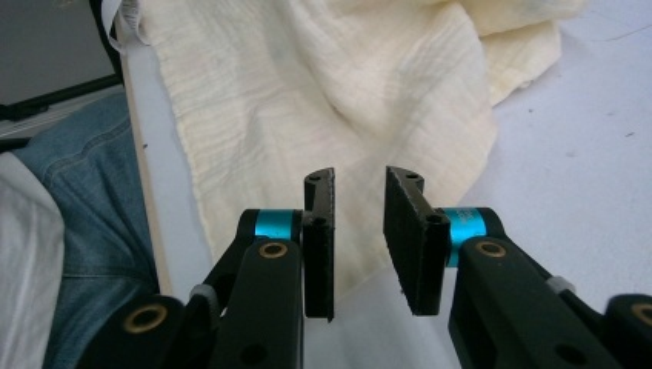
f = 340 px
Please tell me the depth of the spot at pixel (339, 162) as seen from the camera. Report lengths in m.
0.171
Of the spot at pixel (137, 63) and the spot at pixel (543, 16), which lies nearer to the camera?
spot at pixel (543, 16)
Of the spot at pixel (309, 28) and the spot at pixel (126, 126), which is a longer way from the camera?
spot at pixel (126, 126)
Estimate depth: the spot at pixel (337, 25). Report lengths in m.
0.175
How far into the scene is the spot at pixel (202, 306), counting from the camera? Report lengths in m.
0.061
